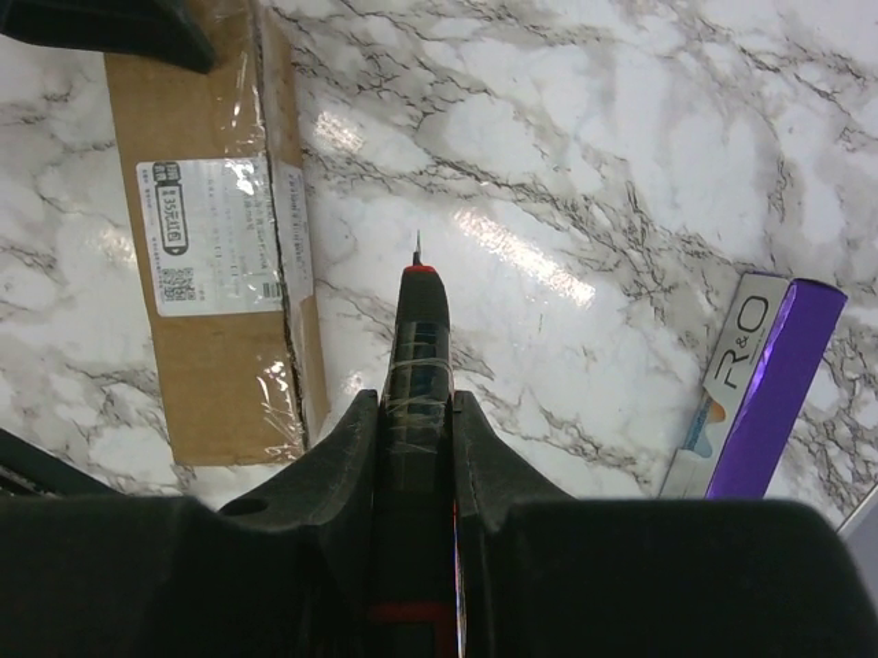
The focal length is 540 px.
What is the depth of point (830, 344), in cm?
38.2
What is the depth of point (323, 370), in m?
0.353
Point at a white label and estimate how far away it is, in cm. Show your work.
Position in the image: (209, 220)
Edge pixels: (201, 161), (219, 312)
Size in the image = √((219 − 201)² + (312 − 161)²) = 152 px
Real size ≈ 7.4 cm
Distance = focal length × real size ÷ size in the image = 540 × 7.4 ÷ 152 = 26.3 cm
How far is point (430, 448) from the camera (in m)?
0.103
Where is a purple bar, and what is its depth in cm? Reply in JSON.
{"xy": [803, 328], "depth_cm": 32.3}
